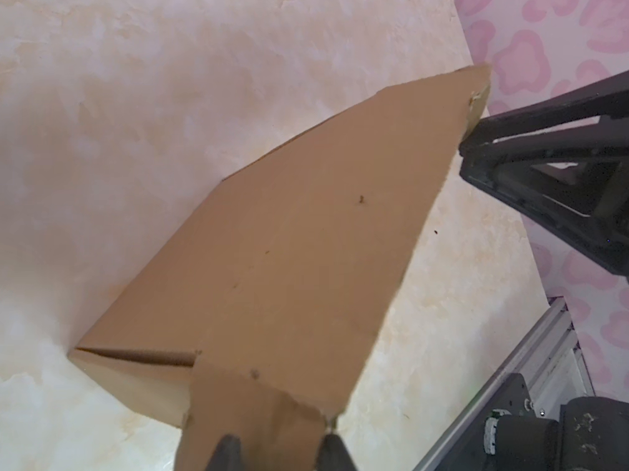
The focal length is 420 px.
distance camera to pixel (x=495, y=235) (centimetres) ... 60
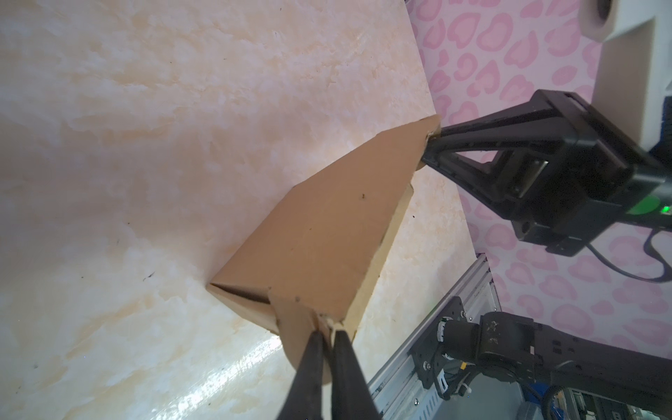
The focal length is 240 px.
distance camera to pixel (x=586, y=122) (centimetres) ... 14
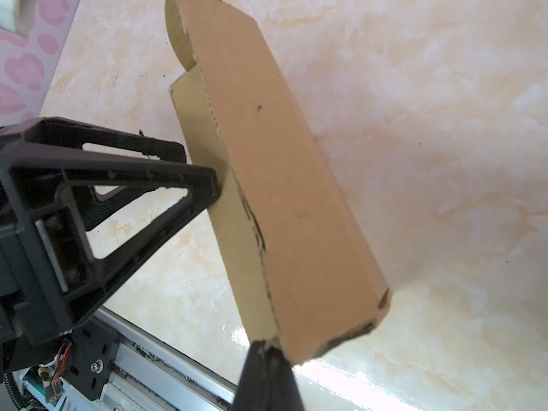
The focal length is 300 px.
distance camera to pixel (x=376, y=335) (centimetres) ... 25
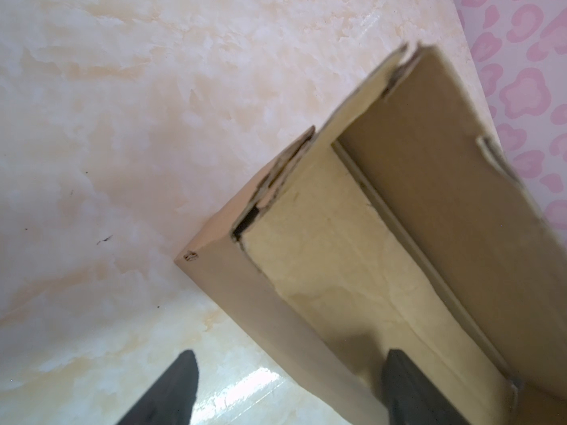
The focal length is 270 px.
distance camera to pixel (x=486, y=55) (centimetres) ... 58
